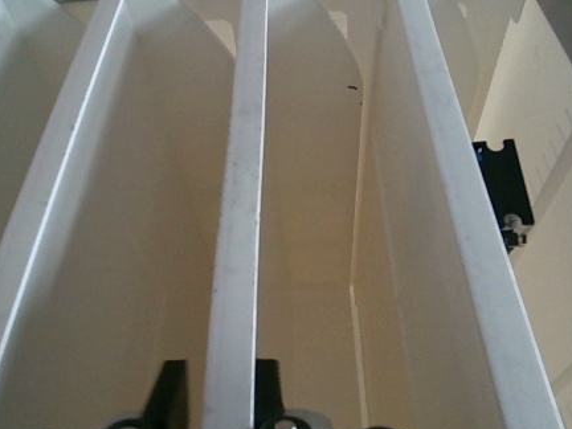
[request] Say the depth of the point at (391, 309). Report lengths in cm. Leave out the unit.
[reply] 24
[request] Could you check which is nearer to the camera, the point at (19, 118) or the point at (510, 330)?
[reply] point at (510, 330)
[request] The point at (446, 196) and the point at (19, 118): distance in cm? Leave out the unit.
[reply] 20
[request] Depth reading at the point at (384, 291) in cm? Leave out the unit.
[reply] 25
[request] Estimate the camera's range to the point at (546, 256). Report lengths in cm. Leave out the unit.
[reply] 23
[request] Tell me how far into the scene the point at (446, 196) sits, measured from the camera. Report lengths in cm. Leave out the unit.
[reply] 15
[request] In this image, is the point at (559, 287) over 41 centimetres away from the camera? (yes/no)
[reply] no
